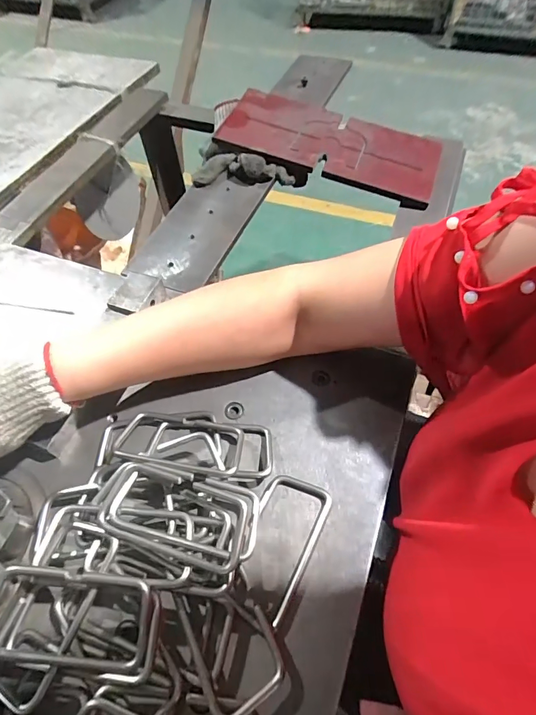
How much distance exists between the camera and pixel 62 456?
35.0 centimetres

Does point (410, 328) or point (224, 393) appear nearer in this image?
point (410, 328)

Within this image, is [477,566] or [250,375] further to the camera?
[250,375]

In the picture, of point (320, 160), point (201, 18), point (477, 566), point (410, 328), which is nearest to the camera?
point (477, 566)

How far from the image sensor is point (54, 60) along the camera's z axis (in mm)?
880

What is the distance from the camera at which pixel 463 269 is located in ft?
0.855

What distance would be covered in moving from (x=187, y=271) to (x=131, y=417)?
0.613ft

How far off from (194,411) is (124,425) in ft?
0.210

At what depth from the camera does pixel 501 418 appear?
25.3 centimetres

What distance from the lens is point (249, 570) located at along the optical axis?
298mm

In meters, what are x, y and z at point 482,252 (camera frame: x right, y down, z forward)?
(0.138, -0.067, 0.261)

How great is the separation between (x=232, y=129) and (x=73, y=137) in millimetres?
302

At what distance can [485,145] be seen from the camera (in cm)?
227.8

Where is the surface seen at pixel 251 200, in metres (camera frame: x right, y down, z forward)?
(-0.021, -0.207, 0.533)

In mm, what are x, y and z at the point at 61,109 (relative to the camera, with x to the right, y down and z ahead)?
(-382, -459, 751)

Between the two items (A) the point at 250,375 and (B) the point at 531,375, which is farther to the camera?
(A) the point at 250,375

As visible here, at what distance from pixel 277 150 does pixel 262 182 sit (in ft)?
0.174

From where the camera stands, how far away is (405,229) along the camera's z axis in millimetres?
558

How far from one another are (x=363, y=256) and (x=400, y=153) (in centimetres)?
34.1

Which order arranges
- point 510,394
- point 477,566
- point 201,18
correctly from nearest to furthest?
point 477,566 → point 510,394 → point 201,18

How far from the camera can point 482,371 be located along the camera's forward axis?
0.295 metres

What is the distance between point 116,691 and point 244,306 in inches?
10.79

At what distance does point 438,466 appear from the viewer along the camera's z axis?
302 millimetres
